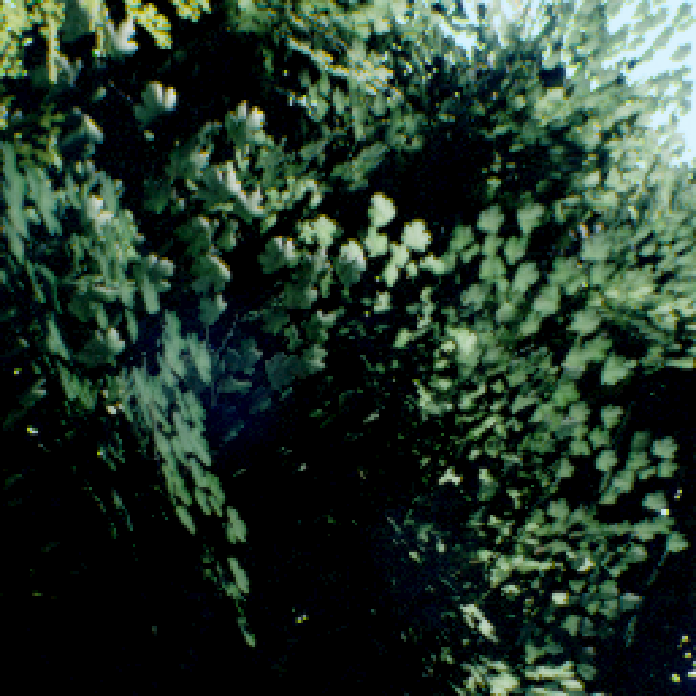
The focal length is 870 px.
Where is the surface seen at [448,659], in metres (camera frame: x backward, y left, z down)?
(-13.98, -1.70, 5.25)

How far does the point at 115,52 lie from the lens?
13.1m

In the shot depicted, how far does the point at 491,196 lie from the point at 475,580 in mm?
11030

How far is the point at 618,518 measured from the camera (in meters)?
23.2

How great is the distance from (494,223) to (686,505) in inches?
589

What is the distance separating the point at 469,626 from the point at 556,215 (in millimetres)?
12952

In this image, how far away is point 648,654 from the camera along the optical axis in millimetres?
21634

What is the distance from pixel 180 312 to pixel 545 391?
19.9 feet

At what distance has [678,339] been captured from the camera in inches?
1052

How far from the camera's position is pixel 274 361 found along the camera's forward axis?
1303 cm

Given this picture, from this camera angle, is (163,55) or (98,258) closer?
(98,258)

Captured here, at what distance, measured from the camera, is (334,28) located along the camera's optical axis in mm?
17763

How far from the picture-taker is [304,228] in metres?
15.8

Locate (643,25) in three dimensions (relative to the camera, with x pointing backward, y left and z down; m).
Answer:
(-19.46, -6.13, -6.52)

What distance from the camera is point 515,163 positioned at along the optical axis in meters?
20.9

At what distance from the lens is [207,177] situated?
39.5 feet

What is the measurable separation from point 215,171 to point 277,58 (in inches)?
389

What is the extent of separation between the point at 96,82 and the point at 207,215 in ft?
8.29

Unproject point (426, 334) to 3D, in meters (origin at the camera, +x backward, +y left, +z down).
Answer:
(-15.60, -1.39, -0.16)
